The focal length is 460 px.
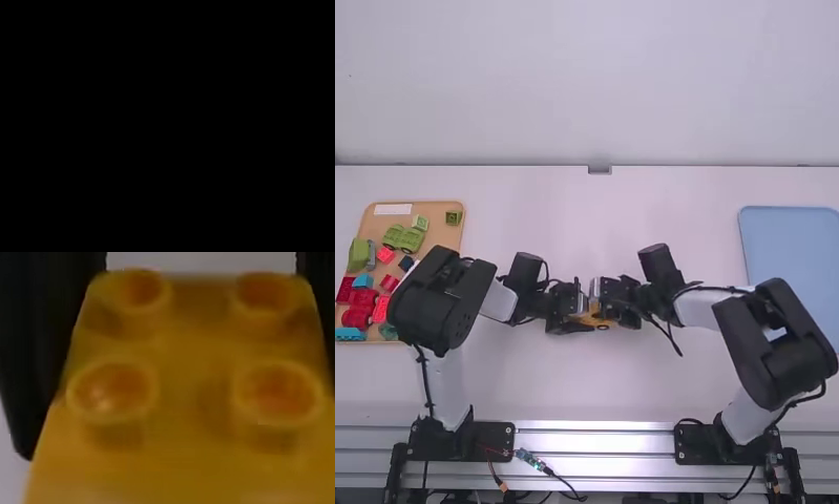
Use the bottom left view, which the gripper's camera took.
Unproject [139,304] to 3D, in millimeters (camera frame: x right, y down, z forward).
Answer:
(-4, -10, 65)

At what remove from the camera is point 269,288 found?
0.066m

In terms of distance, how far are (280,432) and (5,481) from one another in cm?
9.1

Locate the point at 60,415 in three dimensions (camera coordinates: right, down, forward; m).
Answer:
(-0.013, 0.005, 0.056)

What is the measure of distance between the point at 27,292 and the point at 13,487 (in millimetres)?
82

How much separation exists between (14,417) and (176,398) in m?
0.021

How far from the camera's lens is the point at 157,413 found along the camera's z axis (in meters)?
0.056

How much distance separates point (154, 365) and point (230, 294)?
1.6 cm

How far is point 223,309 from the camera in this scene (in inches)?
2.53

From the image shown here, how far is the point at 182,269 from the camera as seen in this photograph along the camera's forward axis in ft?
0.522

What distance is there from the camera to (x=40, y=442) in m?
0.056

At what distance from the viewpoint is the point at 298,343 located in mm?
60

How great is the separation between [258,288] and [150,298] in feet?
0.052

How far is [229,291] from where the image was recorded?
66mm

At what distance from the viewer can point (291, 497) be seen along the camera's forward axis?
49mm

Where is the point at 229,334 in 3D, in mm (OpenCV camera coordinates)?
(8, -6, 62)

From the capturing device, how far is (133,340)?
62mm
